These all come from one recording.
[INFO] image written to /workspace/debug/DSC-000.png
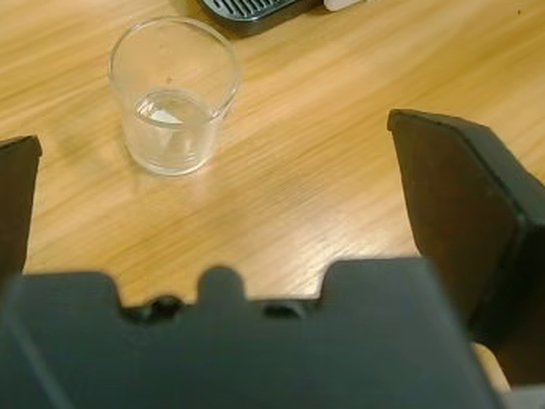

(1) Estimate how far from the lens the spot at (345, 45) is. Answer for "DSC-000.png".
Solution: 15.1 in
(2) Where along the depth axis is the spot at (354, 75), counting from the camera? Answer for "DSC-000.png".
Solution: 14.8 in
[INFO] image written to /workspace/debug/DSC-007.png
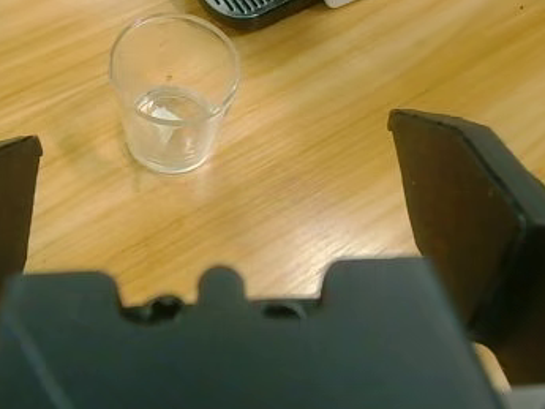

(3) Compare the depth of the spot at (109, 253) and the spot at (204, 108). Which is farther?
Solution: The spot at (204, 108)
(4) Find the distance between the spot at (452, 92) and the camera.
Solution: 15.3 in
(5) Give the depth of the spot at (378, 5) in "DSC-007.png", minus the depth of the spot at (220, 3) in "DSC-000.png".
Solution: 2.5 in
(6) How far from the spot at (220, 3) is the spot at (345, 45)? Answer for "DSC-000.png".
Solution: 4.3 in
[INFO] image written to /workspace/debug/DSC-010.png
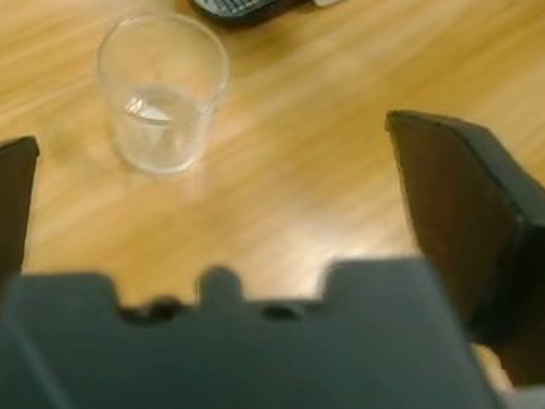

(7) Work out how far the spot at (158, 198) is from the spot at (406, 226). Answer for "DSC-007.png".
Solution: 6.8 in
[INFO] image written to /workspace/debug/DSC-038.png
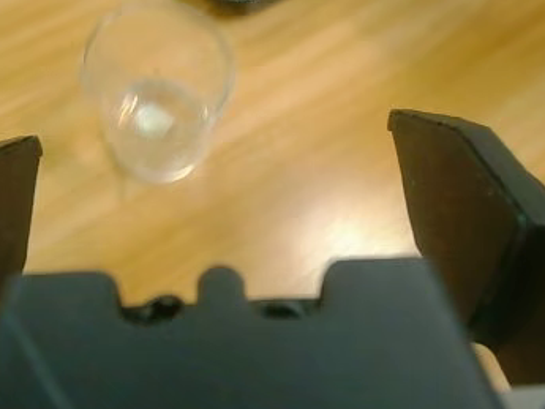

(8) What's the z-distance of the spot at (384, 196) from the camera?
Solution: 12.4 in
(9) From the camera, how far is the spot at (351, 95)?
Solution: 12.9 in
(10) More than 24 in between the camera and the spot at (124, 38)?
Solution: No
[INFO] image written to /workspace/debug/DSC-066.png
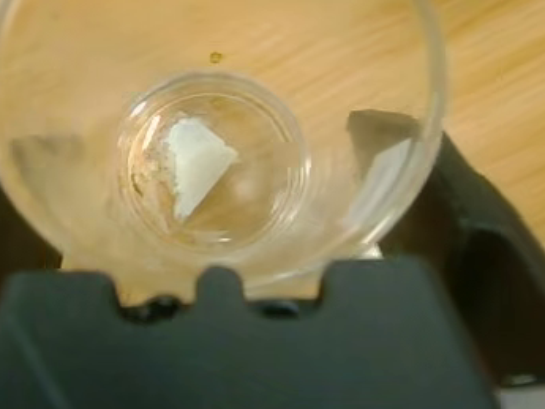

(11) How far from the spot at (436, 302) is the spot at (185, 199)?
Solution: 3.8 in
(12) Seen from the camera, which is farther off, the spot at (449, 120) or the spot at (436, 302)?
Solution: The spot at (449, 120)
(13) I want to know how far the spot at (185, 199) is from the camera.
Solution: 5.6 in
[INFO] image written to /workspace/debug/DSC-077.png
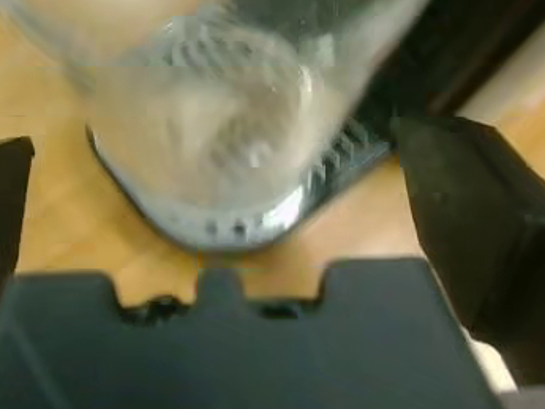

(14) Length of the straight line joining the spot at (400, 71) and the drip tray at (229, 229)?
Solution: 2.5 in
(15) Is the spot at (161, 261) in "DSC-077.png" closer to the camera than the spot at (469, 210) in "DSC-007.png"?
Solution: No
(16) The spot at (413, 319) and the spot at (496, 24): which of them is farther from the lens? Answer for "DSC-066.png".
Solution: The spot at (496, 24)
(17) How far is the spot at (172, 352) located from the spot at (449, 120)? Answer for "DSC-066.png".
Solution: 5.6 in
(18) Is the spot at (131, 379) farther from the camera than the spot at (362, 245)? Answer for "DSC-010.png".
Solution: No
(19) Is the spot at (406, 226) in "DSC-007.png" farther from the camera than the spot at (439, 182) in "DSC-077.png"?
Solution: Yes
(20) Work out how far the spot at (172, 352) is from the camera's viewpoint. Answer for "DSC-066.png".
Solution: 2.0 in
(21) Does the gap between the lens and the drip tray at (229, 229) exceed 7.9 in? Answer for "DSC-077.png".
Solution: No
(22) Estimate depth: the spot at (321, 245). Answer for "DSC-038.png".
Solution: 11.7 in
